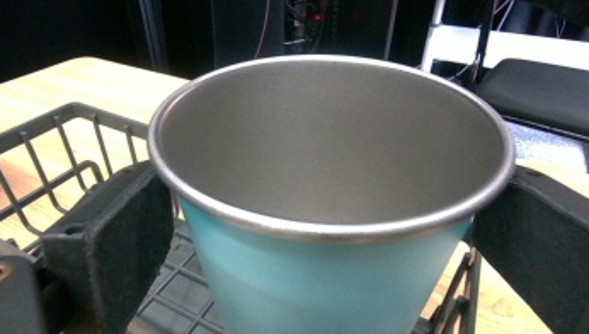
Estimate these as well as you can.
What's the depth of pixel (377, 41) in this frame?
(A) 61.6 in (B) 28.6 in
(A) 61.6 in

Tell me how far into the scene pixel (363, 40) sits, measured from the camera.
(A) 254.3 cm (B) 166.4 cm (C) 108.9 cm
(B) 166.4 cm

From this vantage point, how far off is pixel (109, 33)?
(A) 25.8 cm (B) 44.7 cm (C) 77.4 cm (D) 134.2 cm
(D) 134.2 cm

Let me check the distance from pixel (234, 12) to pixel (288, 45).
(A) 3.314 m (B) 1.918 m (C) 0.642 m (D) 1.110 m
(C) 0.642 m

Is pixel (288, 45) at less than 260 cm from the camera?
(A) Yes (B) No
(A) Yes

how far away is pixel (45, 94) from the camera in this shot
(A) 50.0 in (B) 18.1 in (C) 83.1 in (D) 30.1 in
(B) 18.1 in

